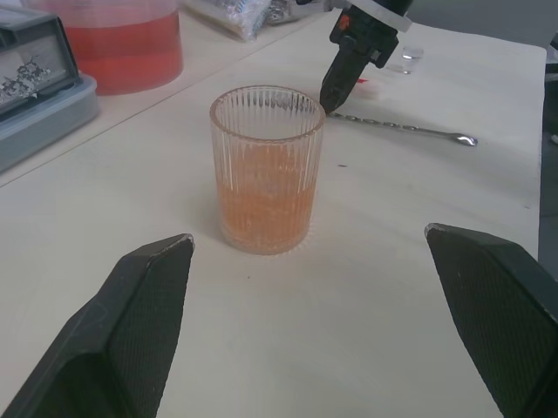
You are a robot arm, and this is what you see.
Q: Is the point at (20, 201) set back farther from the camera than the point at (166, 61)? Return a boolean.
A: False
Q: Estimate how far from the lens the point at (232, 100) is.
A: About 22 centimeters
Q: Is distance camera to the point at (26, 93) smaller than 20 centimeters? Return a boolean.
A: False
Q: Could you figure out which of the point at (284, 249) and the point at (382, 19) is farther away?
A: The point at (382, 19)
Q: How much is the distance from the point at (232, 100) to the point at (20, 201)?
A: About 20 centimeters
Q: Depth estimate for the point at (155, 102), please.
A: About 40 centimeters
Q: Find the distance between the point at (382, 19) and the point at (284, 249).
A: About 23 centimeters
